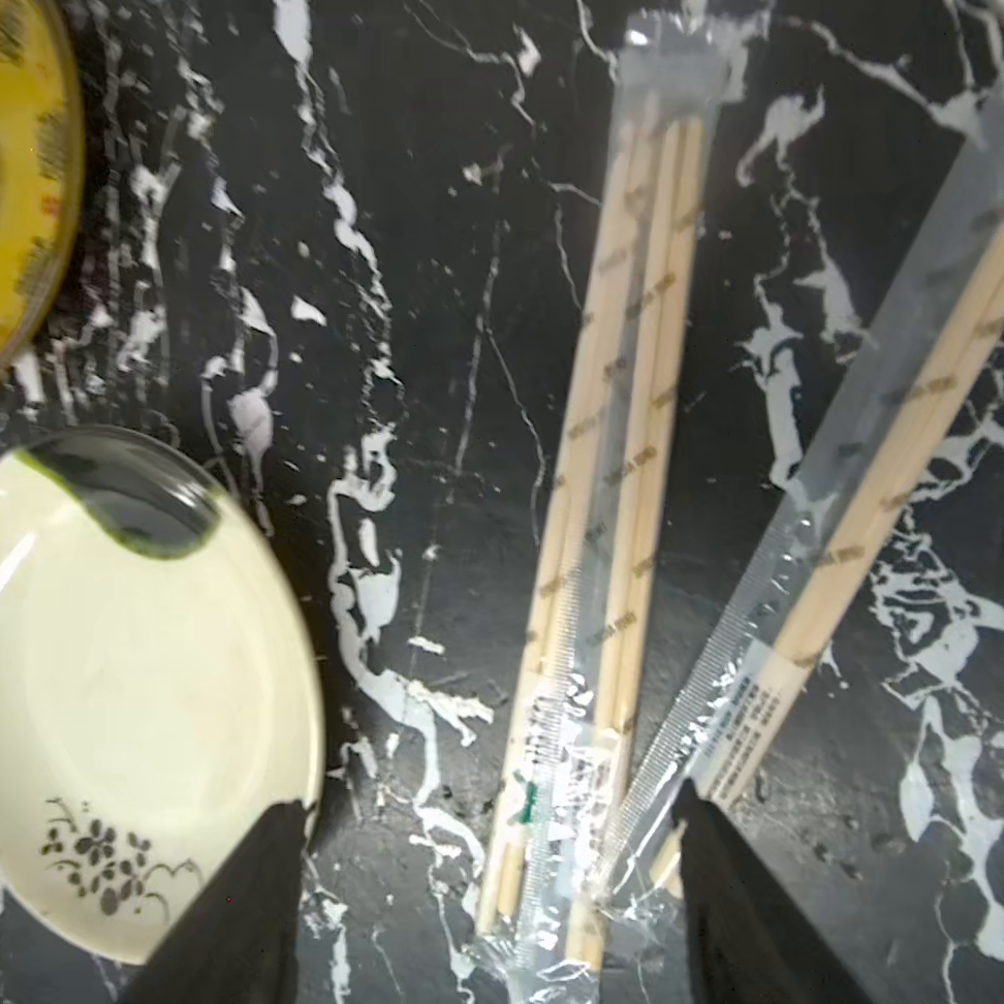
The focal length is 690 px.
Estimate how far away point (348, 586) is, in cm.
19.7
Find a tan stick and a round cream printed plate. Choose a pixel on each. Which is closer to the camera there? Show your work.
Tan stick: at (623, 198), depth ≈ 16.4 cm
Round cream printed plate: at (121, 663), depth ≈ 21.7 cm
Compare the depths: 16.4 < 21.7
Answer: tan stick
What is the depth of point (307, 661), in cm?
18.0
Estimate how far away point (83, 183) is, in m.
0.221
